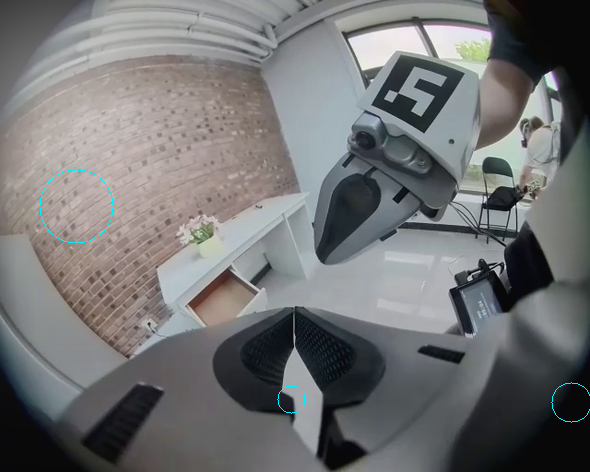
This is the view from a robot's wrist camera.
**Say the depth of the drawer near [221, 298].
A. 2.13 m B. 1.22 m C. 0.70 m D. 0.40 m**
C. 0.70 m

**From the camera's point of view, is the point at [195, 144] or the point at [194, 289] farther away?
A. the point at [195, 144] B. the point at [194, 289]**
A. the point at [195, 144]

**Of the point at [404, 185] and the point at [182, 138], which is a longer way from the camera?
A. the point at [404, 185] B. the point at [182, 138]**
B. the point at [182, 138]

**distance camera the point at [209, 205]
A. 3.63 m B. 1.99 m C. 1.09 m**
C. 1.09 m

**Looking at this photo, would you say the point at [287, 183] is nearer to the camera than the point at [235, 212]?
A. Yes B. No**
B. No

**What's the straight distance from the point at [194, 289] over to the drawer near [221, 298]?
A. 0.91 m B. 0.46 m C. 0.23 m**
C. 0.23 m

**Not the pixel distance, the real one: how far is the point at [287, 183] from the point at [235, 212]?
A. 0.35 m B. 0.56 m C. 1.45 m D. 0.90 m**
D. 0.90 m

